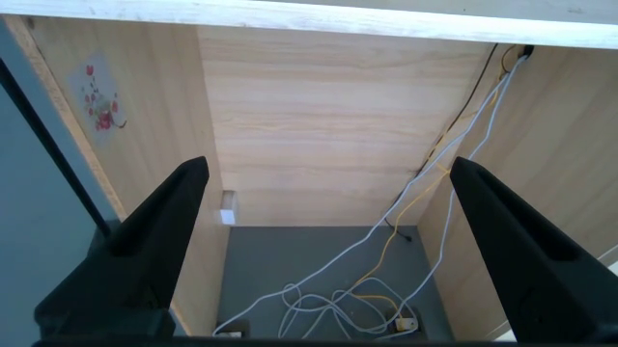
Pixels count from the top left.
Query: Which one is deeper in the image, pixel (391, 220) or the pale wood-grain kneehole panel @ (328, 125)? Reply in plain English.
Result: Pixel (391, 220) is further.
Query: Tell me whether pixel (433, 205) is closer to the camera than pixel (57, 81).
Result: no
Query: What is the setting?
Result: Under a pale wooden desk, above a grey floor.
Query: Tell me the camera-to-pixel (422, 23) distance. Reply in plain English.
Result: I'd estimate 17.6 centimetres.
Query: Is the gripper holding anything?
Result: No, its black jaws are open with nothing between them.
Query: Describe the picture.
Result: Two black gripper jaws face the space under a pale wood desk, where white, yellow and black cables hang down at the right and white cable lies in loops on a grey floor.
